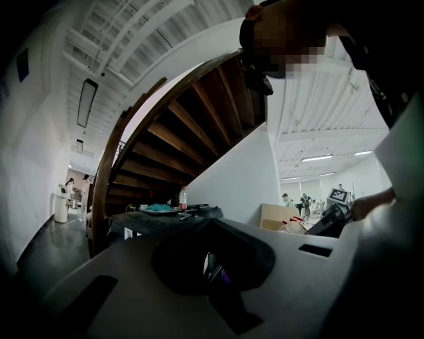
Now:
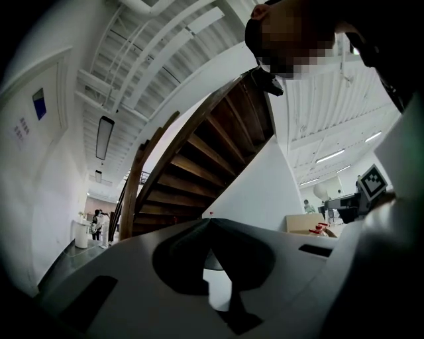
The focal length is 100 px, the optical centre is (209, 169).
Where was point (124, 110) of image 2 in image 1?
[110, 73]
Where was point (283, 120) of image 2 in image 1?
[277, 107]
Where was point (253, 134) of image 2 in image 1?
[243, 116]
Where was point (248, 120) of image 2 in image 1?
[240, 100]
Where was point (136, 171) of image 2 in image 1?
[114, 139]
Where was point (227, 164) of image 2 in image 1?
[211, 142]
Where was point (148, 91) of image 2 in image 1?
[136, 54]
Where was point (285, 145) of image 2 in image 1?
[274, 136]
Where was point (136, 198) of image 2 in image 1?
[111, 168]
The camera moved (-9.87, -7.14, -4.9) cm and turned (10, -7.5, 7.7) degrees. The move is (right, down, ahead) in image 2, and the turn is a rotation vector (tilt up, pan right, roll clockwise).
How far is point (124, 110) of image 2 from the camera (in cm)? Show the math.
Same point in image 1: (110, 73)
Lens distortion: too large to triangulate
Depth ≈ 106.0 cm
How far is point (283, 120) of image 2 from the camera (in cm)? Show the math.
Same point in image 1: (277, 107)
Lens distortion: too large to triangulate
Depth ≈ 113.7 cm
